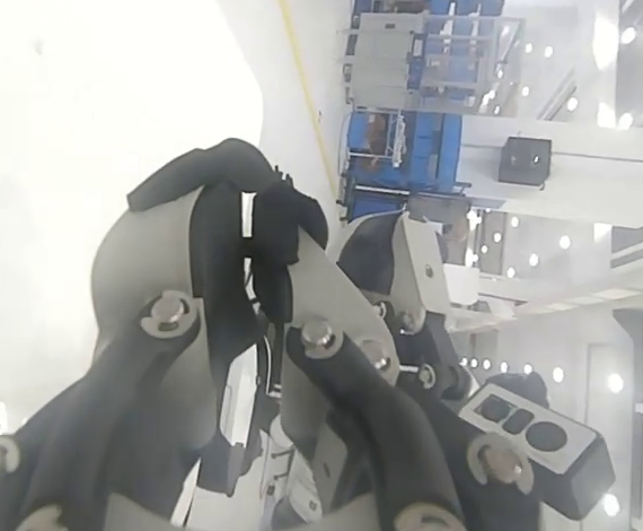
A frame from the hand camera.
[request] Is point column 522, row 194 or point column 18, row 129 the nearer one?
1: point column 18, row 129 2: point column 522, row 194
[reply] 1
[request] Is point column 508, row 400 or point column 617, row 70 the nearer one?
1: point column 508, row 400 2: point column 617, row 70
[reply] 1
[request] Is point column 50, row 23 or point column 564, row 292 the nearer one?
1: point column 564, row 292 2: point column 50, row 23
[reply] 2
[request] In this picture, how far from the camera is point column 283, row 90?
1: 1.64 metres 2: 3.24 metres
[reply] 2
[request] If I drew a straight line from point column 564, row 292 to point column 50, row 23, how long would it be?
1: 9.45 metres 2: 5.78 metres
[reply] 1
